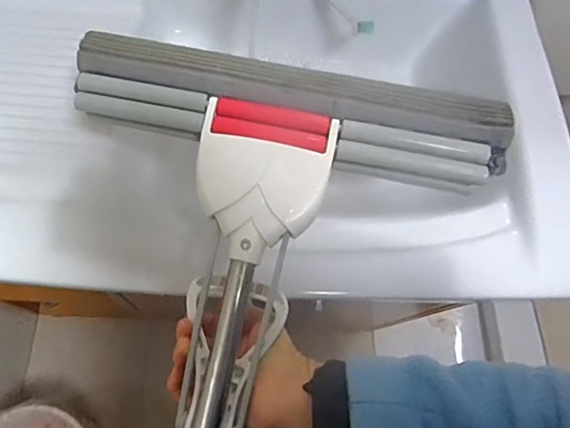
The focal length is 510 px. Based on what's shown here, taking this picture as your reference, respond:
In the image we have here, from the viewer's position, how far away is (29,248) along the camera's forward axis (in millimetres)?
522

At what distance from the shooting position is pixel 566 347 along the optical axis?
1380mm

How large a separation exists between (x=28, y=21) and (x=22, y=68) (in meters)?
0.09

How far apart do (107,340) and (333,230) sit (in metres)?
0.80

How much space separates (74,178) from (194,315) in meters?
0.24

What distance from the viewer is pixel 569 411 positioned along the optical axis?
0.34 metres

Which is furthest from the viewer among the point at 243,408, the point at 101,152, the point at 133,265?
the point at 101,152

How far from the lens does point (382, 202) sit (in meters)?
0.63

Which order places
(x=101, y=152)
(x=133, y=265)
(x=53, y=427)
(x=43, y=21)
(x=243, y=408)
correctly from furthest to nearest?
1. (x=53, y=427)
2. (x=43, y=21)
3. (x=101, y=152)
4. (x=133, y=265)
5. (x=243, y=408)

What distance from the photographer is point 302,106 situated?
0.44 metres

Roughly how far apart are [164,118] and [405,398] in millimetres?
292

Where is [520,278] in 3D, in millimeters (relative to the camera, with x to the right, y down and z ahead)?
(242, 62, 575)

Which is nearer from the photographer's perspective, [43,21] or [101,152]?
[101,152]

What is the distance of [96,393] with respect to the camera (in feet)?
3.98

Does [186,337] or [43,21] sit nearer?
[186,337]

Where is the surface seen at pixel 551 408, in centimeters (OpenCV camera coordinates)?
(16.0, 11.4, 35.1)

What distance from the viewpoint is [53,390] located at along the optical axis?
3.944 ft

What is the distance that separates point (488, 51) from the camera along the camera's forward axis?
2.115ft

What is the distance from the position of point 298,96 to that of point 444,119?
5.04 inches

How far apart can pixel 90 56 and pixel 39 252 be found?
21.8 cm

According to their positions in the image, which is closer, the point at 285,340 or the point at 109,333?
the point at 285,340

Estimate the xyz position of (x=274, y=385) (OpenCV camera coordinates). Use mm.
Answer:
(-11, 130, 421)

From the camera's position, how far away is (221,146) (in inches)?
16.97
